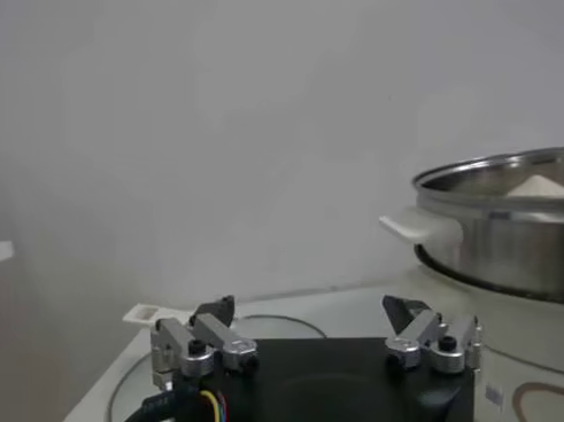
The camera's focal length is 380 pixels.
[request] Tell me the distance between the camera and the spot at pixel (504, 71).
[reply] Looks like 23.4 inches.
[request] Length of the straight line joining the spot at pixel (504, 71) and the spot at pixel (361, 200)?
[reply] About 12.1 inches.
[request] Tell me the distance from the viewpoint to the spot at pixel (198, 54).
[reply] I'd estimate 24.2 inches.
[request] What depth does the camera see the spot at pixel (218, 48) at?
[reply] 24.0 inches, roughly.
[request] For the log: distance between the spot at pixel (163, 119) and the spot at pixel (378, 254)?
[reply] I'd say 17.3 inches.
